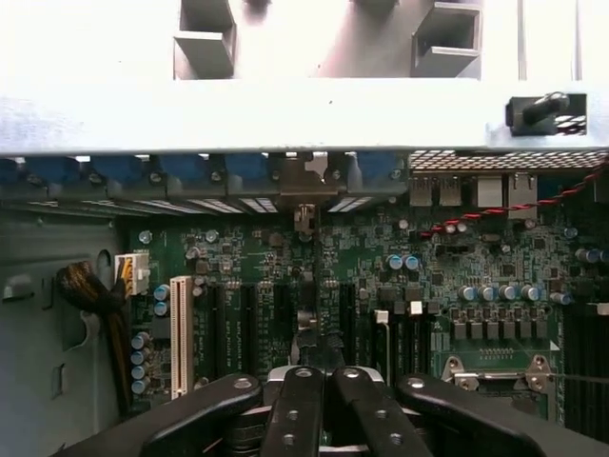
Depth to the spot at pixel x=599, y=220, please.
(A) 9 inches
(B) 5 inches
A
Give me the range from the camera to the spot at pixel x=261, y=260.
(A) 13 inches
(B) 7 inches
(C) 5 inches
(D) 9 inches
D
what's the real distance the spot at pixel x=585, y=217 to the spot at pixel x=605, y=347
3 inches
please estimate depth for the spot at pixel x=363, y=350
(A) 9 inches
(B) 41 inches
(C) 19 inches
A
